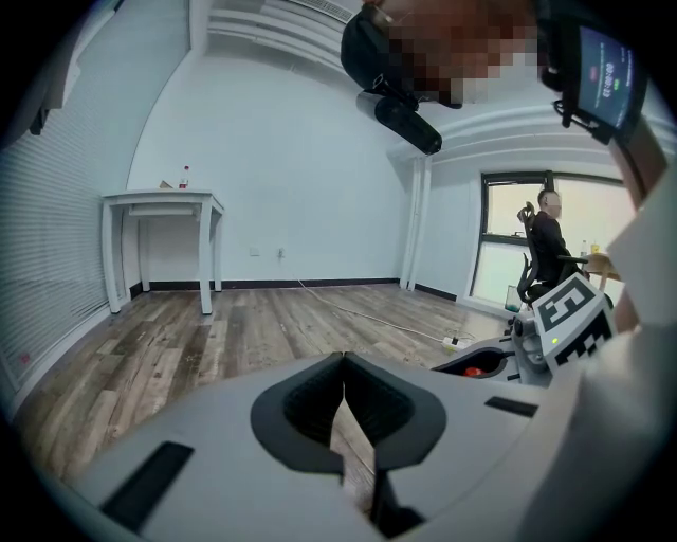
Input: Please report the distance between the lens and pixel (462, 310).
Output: 1463 mm
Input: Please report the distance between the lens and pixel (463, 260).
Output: 1713 mm
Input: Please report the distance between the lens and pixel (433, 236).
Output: 2041 mm
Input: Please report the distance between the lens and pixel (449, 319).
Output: 1218 mm
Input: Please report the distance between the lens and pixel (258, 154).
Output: 1224 mm
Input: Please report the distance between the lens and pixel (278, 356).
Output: 620 mm
